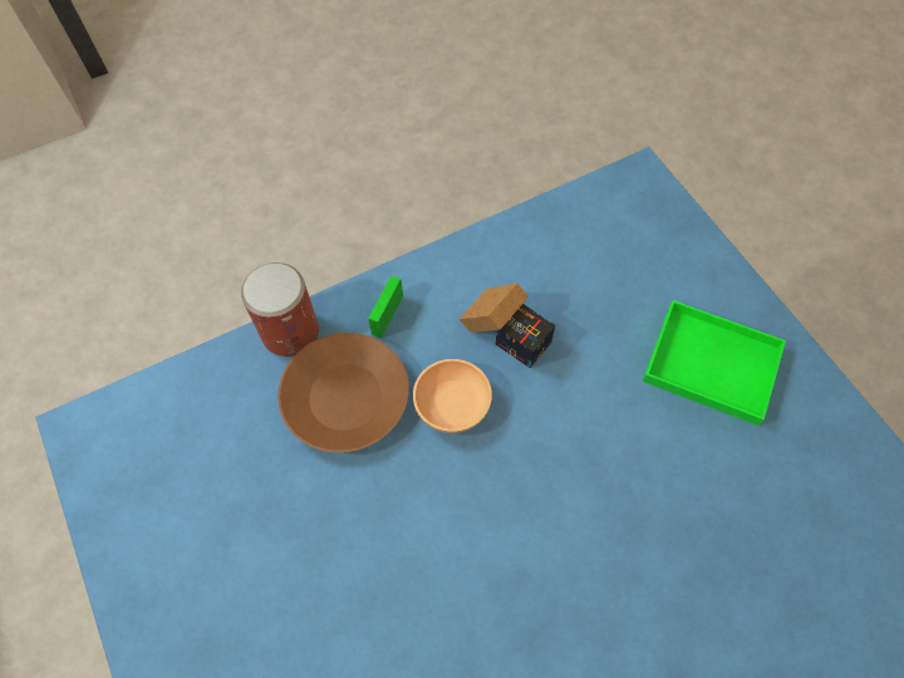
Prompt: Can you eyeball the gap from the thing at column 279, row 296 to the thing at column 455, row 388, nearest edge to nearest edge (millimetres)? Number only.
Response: 147

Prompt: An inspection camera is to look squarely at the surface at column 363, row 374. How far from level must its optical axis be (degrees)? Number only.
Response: 88

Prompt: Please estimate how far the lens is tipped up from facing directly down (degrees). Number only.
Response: 28

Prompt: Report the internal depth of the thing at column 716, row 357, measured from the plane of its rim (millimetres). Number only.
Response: 17

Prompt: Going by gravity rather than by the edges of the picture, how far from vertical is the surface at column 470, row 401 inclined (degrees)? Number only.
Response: 88

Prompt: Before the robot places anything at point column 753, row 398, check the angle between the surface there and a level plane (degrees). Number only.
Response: 0

